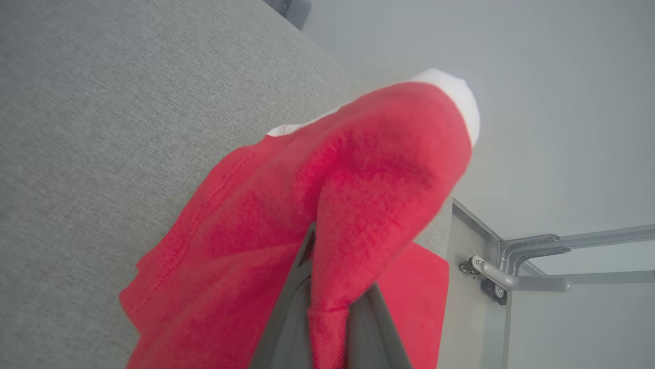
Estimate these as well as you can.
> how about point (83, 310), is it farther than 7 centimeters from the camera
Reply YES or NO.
YES
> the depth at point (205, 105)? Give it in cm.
About 19.8 centimeters.
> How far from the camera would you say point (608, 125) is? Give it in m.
About 0.452 meters from the camera.
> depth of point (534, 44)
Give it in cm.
Depth: 40.5 centimeters.
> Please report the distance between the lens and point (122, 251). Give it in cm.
Depth: 14.5 centimeters.
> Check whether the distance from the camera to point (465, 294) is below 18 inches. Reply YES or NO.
NO
